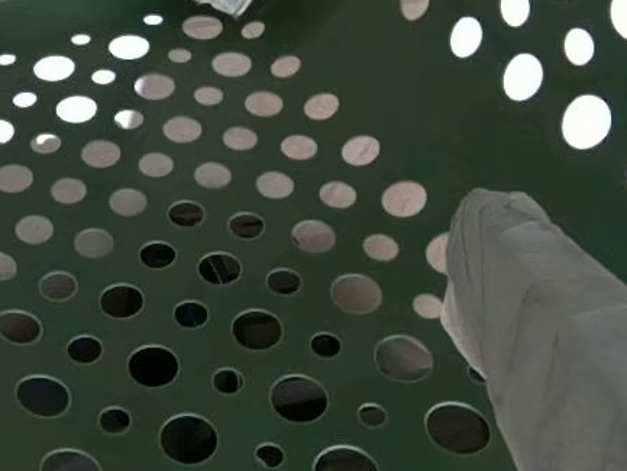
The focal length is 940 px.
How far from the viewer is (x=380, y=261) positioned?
0.336 meters

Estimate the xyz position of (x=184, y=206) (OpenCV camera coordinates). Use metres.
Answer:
(-0.050, -0.011, 0.360)

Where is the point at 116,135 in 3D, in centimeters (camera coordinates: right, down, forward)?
(-8.1, -4.1, 37.9)

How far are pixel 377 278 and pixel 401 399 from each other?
5.2 centimetres

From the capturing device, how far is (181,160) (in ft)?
1.226

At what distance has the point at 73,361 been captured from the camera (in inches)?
11.26

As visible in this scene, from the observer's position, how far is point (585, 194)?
1.071ft

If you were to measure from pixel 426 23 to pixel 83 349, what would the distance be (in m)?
0.182

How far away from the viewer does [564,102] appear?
1.096 feet

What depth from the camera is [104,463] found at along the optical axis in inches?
10.17

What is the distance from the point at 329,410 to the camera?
285mm

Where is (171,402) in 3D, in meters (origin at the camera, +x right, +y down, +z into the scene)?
(-0.043, 0.050, 0.280)

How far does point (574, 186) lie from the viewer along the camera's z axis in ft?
1.082

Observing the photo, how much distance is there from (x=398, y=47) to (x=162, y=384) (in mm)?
175

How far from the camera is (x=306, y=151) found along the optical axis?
0.380 metres

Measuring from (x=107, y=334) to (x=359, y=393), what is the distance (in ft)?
0.264

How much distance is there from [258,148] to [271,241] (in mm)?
51
